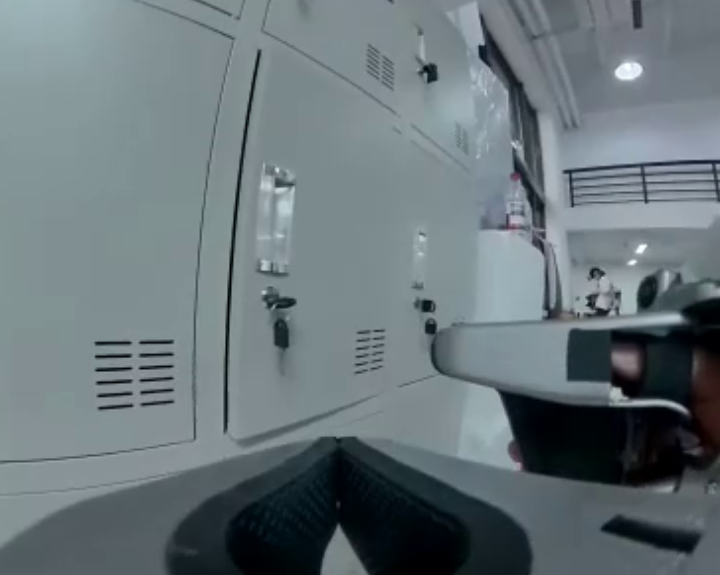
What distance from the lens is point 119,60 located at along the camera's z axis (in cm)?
17.2

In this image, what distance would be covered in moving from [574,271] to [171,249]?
6.77 metres

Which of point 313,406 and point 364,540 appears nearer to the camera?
point 364,540

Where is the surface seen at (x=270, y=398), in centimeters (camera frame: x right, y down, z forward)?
(-9.3, 11.7, 29.2)

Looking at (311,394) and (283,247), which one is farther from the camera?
(311,394)

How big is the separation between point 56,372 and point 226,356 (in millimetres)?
148

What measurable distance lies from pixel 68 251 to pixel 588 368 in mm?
311

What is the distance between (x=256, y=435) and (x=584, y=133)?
7.67 metres

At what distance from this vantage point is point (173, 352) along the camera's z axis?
22.5 cm

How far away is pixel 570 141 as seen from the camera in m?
5.37

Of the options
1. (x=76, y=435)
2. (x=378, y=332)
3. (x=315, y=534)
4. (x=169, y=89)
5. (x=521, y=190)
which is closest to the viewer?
(x=315, y=534)

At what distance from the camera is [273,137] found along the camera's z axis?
0.950 feet

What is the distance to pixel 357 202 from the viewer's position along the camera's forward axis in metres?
0.38

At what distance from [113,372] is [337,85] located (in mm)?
413

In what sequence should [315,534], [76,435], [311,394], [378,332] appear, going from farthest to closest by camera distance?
1. [378,332]
2. [311,394]
3. [76,435]
4. [315,534]

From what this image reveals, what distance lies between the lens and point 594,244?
5.12 m

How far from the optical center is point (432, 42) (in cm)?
55.4

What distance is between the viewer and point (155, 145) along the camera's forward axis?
0.677ft

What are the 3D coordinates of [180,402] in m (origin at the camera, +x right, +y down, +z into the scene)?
(-0.159, 0.104, 0.229)

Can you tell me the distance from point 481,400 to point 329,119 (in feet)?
2.26

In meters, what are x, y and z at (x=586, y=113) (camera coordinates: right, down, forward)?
(4.877, -3.692, 5.116)

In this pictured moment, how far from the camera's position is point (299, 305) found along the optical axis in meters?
0.31

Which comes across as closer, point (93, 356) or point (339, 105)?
point (93, 356)
